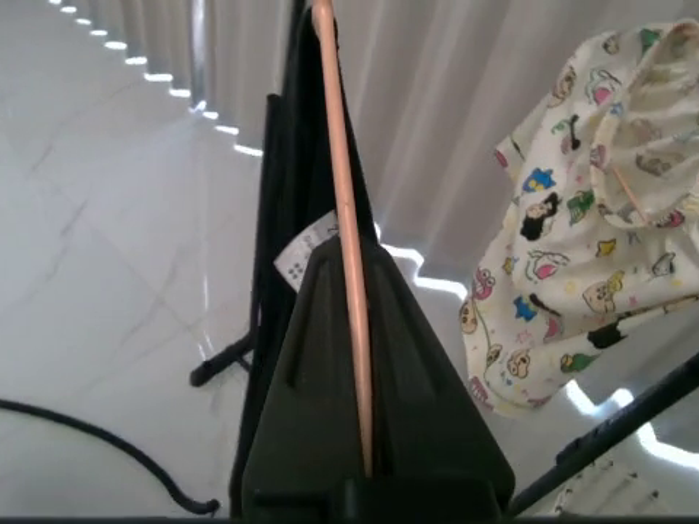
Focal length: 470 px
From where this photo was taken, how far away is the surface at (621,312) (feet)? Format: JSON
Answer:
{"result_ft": 1.5}
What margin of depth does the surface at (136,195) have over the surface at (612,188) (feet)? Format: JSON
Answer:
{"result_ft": 3.6}
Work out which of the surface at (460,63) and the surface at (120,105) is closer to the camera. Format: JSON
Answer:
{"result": "surface at (460,63)"}
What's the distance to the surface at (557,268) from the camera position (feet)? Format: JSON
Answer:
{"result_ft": 1.8}
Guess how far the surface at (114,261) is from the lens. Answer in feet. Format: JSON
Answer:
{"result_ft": 4.6}
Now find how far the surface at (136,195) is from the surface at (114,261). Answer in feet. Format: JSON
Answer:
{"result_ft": 1.0}
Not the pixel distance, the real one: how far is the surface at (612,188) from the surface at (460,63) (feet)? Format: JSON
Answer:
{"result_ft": 2.9}
